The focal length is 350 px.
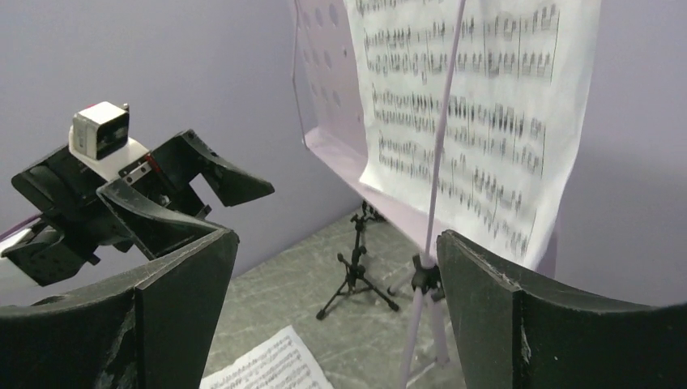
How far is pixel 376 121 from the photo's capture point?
306 mm

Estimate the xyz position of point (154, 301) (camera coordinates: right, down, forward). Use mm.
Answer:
(-50, 28, 88)

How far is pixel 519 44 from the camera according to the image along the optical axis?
0.166 m

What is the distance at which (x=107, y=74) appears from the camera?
2.179 ft

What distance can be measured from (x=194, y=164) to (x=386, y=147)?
9.15 inches

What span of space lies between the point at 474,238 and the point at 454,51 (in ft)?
0.376

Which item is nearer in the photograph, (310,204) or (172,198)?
(172,198)

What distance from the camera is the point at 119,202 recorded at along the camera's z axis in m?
0.301

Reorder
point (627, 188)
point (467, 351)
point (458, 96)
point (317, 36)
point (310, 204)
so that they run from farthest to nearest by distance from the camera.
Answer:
point (310, 204)
point (627, 188)
point (317, 36)
point (458, 96)
point (467, 351)

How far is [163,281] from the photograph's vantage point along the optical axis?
93mm

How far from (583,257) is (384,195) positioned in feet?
1.588

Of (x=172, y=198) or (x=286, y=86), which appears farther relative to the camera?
(x=286, y=86)

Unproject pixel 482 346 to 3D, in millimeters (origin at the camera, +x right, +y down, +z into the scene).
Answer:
(38, 44, 101)

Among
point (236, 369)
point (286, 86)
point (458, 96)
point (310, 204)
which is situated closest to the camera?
point (458, 96)

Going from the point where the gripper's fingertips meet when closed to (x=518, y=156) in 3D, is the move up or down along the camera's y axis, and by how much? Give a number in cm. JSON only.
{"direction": "up", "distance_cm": 3.8}

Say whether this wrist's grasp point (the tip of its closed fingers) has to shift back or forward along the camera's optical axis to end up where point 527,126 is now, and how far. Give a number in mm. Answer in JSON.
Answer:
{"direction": "forward", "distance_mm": 24}

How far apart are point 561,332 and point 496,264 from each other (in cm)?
3.7

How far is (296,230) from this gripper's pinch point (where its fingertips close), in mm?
881

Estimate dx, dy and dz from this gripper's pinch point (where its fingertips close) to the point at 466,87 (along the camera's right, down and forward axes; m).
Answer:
(0.073, -0.079, 0.052)

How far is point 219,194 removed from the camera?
0.418m

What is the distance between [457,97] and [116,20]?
712 millimetres

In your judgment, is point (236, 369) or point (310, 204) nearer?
point (236, 369)

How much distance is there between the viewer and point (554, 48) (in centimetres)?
15.3

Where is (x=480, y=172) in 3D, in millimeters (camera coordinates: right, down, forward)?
(77, -12, 207)

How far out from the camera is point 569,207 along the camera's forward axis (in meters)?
0.585

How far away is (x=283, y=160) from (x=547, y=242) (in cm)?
80.4

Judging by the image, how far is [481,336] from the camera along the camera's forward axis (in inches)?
3.95
